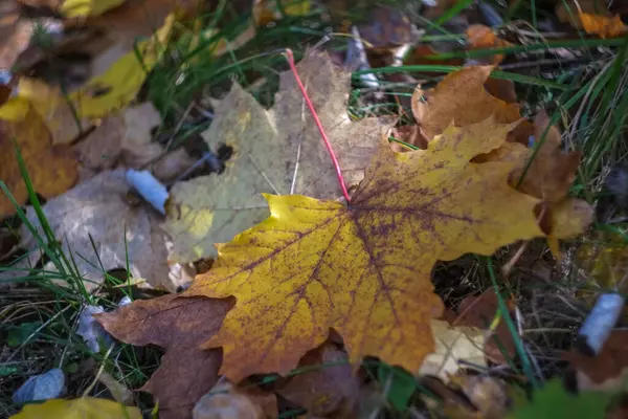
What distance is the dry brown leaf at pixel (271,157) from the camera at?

29.1cm

